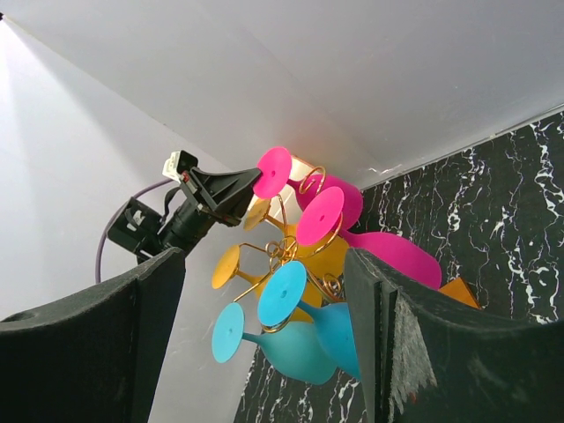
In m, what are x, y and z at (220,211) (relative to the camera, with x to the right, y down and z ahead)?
(-0.087, -0.005, 0.486)

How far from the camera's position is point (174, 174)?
540 mm

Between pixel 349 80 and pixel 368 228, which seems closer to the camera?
pixel 349 80

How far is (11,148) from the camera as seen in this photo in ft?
2.52

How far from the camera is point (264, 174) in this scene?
1.568 ft

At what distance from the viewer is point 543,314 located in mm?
468

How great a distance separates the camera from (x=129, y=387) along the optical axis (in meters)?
0.09

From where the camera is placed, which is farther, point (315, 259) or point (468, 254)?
point (468, 254)

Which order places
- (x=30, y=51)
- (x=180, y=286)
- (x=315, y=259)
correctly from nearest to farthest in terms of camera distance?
(x=180, y=286), (x=315, y=259), (x=30, y=51)

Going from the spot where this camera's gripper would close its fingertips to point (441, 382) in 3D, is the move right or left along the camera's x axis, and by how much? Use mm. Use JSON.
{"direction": "right", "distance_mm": 39}

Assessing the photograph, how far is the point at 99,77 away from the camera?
3.075 ft

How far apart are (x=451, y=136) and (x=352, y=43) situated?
302 mm

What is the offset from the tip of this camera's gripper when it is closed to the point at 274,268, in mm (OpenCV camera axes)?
(-3, 54, 312)

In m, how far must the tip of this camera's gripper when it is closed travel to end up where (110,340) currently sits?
0.08

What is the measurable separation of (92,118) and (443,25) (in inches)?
32.56

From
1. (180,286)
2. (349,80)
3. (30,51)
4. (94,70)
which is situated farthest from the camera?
(94,70)

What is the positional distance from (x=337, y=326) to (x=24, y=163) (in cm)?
79.3

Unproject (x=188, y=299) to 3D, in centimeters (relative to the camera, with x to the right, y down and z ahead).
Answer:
(-25.2, 22.5, 92.4)

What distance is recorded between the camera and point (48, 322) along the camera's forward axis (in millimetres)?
67

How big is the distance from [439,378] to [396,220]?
762mm

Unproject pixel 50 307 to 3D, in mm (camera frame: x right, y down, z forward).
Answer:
(-55, 22, 81)

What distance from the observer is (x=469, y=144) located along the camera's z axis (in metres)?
0.73

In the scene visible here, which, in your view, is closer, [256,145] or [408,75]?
[408,75]

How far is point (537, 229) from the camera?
533 millimetres

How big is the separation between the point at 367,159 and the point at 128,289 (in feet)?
2.84

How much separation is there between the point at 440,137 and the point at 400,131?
0.286ft

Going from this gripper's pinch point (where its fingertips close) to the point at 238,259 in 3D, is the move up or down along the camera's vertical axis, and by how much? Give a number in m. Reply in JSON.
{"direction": "down", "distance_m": 0.048}
